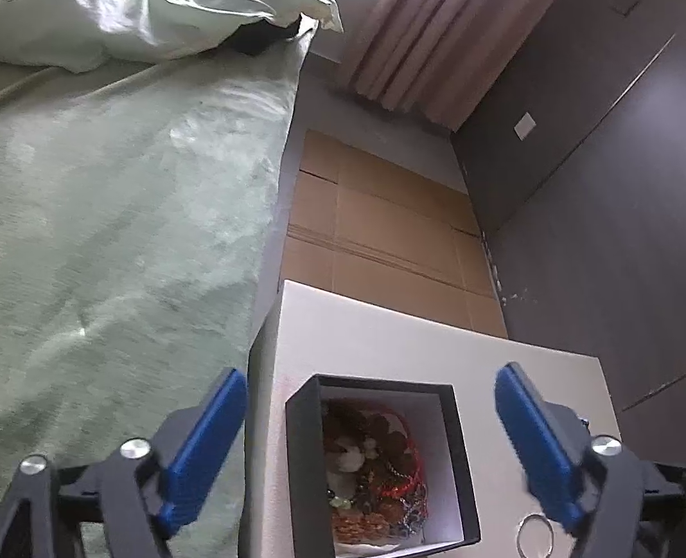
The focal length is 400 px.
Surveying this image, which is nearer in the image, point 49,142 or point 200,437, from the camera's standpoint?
point 200,437

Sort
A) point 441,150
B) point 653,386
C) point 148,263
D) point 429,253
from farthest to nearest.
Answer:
point 441,150, point 429,253, point 653,386, point 148,263

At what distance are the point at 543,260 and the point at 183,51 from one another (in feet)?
3.495

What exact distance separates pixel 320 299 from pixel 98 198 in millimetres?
222

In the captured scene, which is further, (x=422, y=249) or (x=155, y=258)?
(x=422, y=249)

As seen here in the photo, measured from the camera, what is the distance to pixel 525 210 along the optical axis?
119.7 centimetres

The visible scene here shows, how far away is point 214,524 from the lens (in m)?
0.207

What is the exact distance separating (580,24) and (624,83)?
40.2 centimetres

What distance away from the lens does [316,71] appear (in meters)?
1.557

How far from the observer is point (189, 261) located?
12.14 inches

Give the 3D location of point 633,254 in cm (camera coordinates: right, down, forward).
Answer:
(70.4, -5.4, 77.1)

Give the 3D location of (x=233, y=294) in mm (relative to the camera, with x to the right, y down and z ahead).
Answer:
(-90, 13, 316)

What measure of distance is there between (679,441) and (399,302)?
2.555 ft

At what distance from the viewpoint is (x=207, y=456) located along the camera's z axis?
8.5 centimetres

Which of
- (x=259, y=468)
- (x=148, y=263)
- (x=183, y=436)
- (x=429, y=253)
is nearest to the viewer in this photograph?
(x=183, y=436)

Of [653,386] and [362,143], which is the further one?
[362,143]

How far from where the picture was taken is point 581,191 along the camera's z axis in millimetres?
971

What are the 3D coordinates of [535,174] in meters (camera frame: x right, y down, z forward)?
(0.640, -0.347, 1.178)

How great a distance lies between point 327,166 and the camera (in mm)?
1240

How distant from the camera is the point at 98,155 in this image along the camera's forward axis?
0.321m

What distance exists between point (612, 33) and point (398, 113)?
3.380 feet

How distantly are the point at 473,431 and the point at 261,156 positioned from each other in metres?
0.369

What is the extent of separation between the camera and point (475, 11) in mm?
1191
